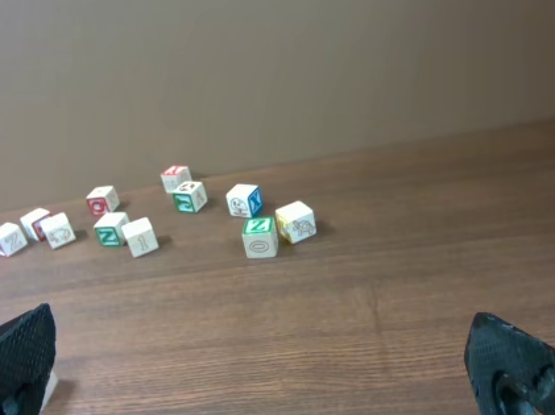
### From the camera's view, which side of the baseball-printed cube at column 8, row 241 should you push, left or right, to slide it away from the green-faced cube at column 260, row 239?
right

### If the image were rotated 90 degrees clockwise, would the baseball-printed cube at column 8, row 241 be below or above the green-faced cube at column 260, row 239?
above

